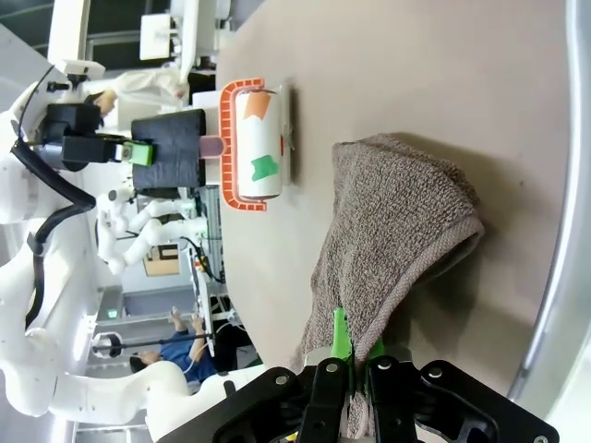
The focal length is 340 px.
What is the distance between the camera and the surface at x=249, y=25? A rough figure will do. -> 0.4m
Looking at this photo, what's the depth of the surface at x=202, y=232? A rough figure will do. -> 2.1m
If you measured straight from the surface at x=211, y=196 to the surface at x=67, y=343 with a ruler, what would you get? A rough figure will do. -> 3.2m
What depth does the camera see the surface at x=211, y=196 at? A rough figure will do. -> 2.1m
